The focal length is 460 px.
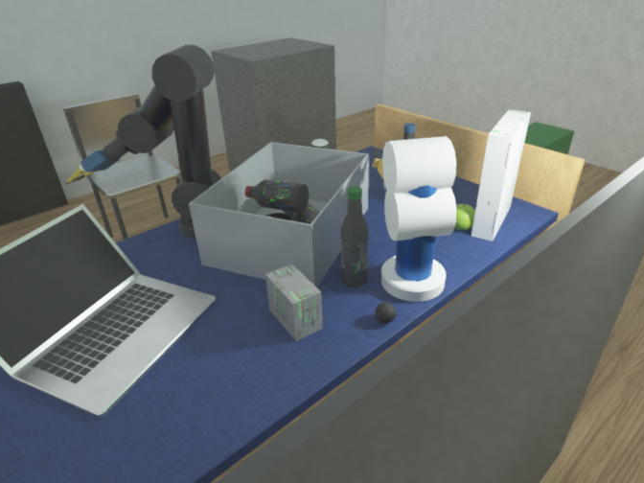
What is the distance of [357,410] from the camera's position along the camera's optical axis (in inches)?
16.69

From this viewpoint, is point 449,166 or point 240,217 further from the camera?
point 240,217

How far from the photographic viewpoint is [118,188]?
8.440 ft

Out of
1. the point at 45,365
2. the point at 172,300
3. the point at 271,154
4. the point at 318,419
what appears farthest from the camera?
the point at 271,154

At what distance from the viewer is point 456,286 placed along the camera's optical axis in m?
1.023

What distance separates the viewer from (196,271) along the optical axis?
43.47 inches

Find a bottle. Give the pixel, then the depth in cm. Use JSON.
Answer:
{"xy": [355, 241], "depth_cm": 96.4}

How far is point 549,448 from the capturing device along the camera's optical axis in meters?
1.401

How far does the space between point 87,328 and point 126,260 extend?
189 mm

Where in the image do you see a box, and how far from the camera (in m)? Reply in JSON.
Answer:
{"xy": [294, 301], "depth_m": 0.851}

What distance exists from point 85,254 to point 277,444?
79.6cm

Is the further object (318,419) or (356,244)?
(356,244)

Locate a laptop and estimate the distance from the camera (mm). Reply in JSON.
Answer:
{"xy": [70, 312], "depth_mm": 943}

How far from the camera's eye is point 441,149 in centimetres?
87.1

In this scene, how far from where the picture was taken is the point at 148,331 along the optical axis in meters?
0.921

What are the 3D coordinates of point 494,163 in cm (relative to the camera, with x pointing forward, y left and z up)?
(106.8, -40.7, 18.4)

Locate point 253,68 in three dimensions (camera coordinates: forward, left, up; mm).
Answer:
(2761, 410, 1040)

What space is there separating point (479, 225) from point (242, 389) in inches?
28.28

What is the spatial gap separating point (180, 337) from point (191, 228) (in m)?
0.377

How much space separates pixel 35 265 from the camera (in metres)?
0.924
